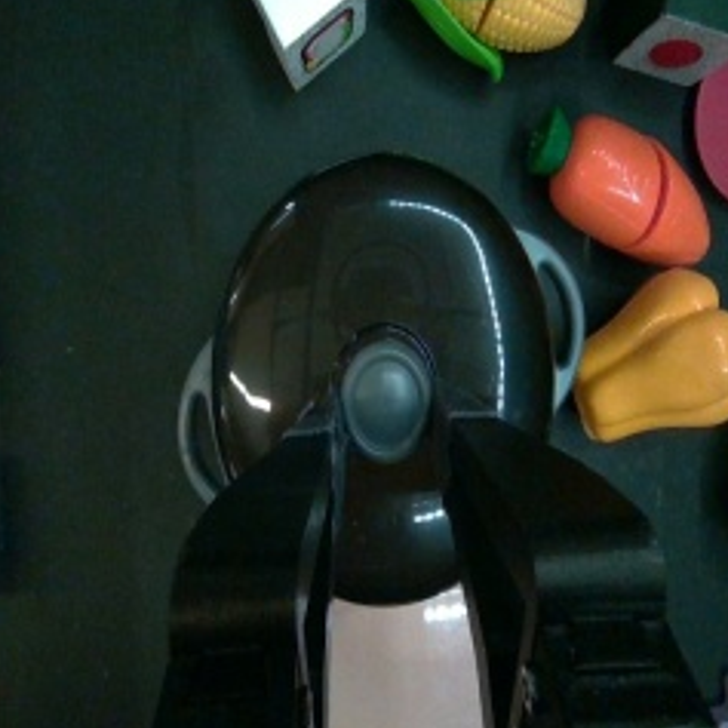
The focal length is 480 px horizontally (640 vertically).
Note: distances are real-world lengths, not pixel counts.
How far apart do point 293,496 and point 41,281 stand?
8.15 inches

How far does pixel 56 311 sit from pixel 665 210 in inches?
10.92

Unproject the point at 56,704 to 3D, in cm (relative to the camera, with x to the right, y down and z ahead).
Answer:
(-15.1, 12.6, 23.8)

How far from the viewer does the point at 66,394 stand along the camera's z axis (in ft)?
0.764

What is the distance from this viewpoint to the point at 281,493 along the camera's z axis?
89 mm

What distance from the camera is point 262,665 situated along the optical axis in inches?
2.77

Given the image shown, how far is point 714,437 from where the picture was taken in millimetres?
242

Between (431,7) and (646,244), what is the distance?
0.122 meters

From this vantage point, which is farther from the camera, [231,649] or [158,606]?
[158,606]

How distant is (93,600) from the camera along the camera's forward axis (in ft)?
0.778

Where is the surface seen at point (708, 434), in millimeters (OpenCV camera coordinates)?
(174, 27, 241)

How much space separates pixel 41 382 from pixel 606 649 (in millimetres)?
252

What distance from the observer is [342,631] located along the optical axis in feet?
0.796

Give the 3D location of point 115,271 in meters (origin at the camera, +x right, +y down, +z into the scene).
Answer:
(-0.120, -0.033, 0.232)

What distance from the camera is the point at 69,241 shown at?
23.0 cm

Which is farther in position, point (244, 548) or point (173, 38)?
point (173, 38)

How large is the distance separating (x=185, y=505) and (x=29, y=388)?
0.283ft

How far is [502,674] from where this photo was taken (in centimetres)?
10.1

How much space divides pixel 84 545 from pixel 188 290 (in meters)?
0.107

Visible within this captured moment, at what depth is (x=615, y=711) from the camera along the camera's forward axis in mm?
65
